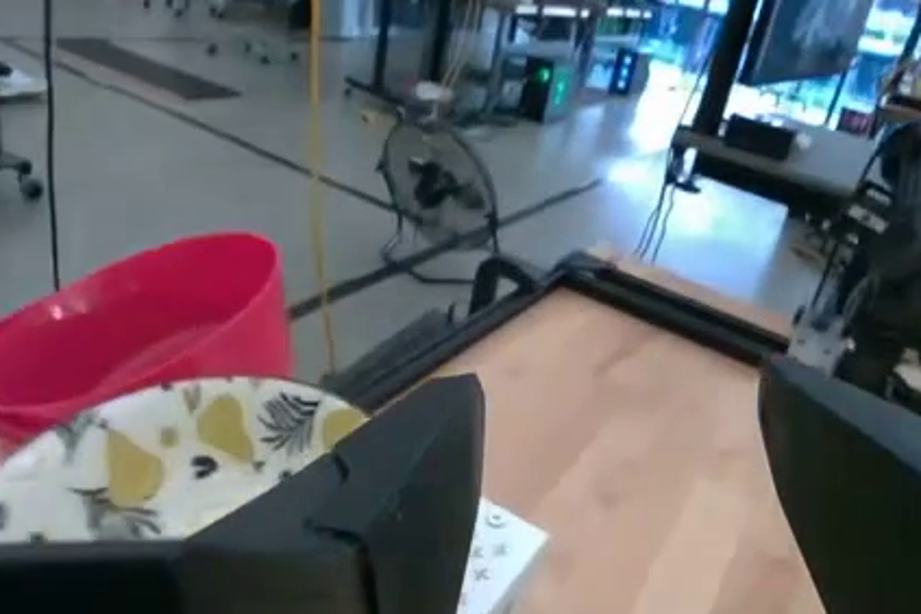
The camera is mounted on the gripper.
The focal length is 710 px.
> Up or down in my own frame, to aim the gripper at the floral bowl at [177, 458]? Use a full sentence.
For pointing at the floral bowl at [177, 458], the required vertical shift in the end effector's frame is down.
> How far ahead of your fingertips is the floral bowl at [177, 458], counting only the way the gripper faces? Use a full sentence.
Counting only the direction the gripper points, the floral bowl at [177, 458] is ahead of the jaw tips by 96 mm.
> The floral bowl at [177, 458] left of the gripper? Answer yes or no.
yes
